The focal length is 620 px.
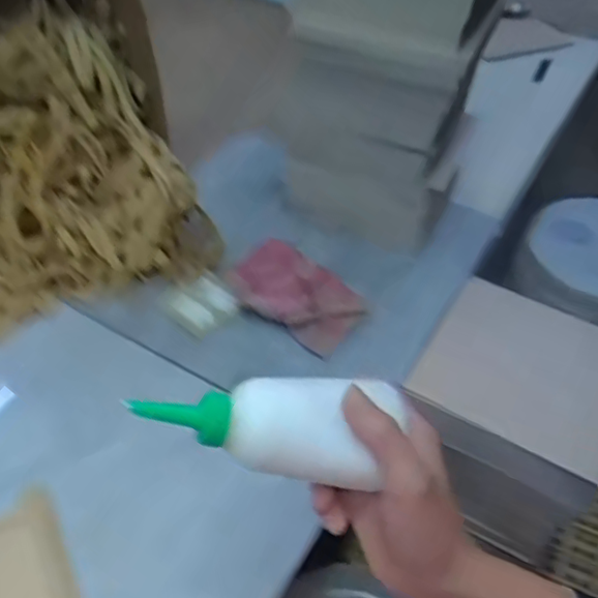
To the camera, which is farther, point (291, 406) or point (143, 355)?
point (143, 355)

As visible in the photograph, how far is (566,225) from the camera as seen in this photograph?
1.290 m

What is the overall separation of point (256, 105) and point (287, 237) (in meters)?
0.452

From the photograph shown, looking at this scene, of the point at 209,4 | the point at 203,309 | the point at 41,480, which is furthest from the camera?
the point at 209,4

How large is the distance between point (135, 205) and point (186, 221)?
2.55 inches

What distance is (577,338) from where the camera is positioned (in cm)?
65.8

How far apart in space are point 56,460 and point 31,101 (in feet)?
1.253

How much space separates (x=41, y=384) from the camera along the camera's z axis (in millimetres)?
590

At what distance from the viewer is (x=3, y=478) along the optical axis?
0.541m

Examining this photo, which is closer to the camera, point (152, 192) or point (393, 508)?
point (393, 508)

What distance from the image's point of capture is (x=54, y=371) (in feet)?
1.971

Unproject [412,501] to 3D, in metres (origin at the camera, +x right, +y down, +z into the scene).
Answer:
(0.060, 0.108, 0.329)

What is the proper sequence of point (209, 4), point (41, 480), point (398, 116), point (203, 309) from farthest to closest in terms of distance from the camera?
1. point (209, 4)
2. point (203, 309)
3. point (398, 116)
4. point (41, 480)

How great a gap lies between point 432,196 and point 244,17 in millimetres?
693

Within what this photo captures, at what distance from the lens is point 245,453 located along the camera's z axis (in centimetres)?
34.5

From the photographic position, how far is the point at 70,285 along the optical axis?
672mm

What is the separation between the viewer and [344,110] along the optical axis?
0.623 metres

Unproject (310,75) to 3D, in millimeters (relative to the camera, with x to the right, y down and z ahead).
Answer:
(12, -221, 609)

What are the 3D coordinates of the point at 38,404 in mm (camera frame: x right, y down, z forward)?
(-244, 98, 578)

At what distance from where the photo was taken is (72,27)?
0.672 metres

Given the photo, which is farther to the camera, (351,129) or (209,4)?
(209,4)

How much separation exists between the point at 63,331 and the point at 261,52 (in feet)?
2.386

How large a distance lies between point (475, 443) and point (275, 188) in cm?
39.3
